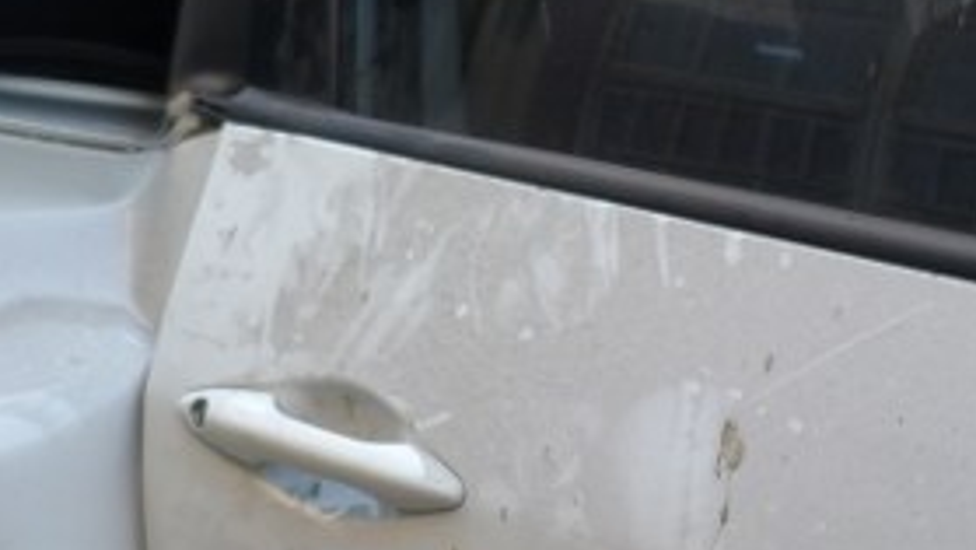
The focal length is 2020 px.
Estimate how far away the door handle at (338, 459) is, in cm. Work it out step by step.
Edges: (180, 403), (464, 499)
Actual size ≈ 18.8 cm
Apparent size = √((464 - 180)² + (499 - 403)²) = 300 px
Depth = focal length · actual size / apparent size = 2020 · 18.8 / 300 = 126.6 cm
